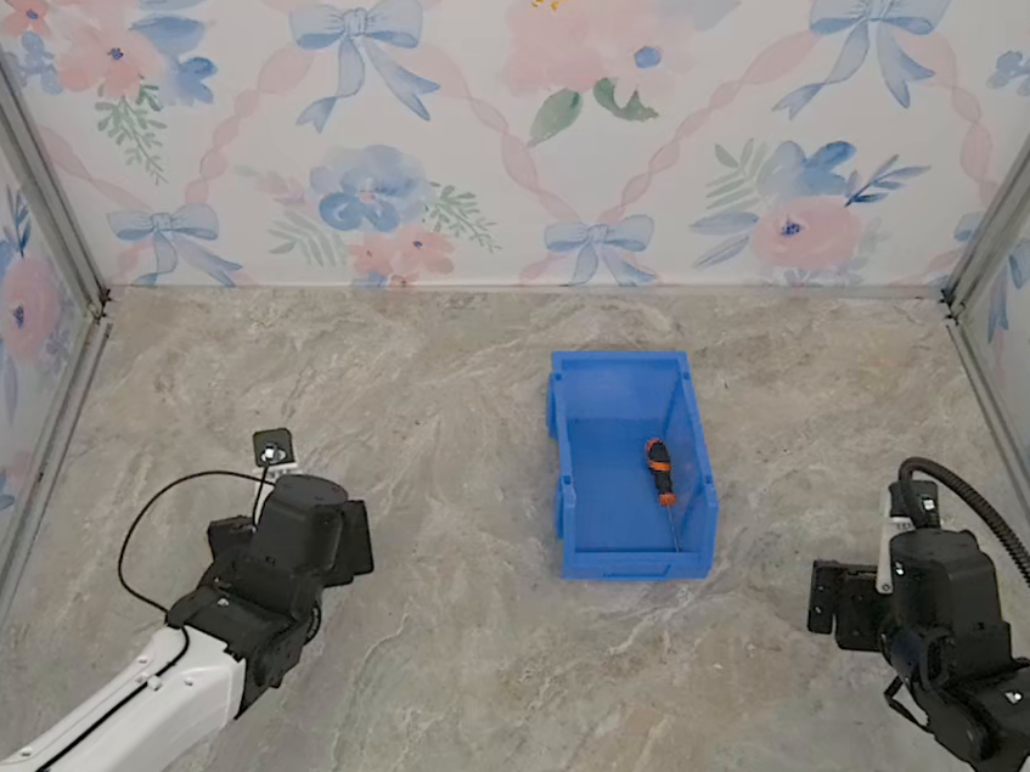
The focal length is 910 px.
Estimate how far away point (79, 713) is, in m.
0.513
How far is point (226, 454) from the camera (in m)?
1.063
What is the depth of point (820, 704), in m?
0.882
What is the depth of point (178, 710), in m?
0.540
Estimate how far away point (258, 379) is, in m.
1.134
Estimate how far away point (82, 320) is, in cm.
125.8
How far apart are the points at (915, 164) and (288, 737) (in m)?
0.966
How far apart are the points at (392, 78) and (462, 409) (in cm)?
39.1
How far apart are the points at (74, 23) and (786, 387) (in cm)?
91.3
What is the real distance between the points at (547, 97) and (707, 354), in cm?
37.8
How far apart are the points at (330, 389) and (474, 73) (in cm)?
41.2
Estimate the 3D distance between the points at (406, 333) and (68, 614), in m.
0.509
